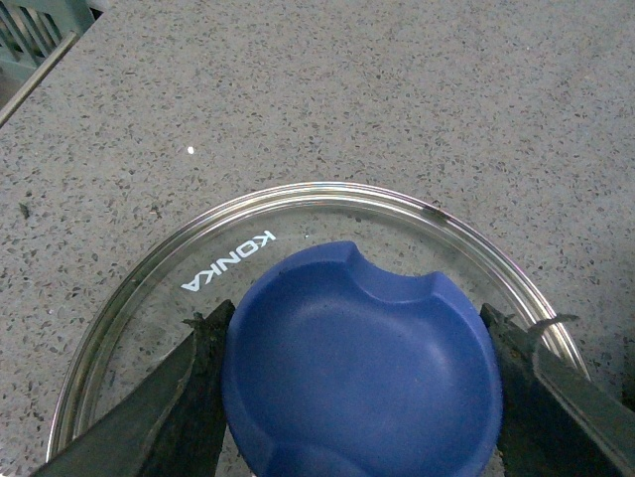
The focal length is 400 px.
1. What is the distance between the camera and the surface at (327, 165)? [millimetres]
Somewhere near 189 mm.
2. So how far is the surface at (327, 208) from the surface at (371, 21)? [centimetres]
Looks like 15.3 cm.
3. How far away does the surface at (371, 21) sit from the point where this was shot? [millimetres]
Depth: 250 mm.
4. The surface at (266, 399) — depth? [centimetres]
8.0 cm or so.
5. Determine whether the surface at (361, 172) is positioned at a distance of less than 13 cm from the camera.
No
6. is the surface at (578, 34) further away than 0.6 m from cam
No
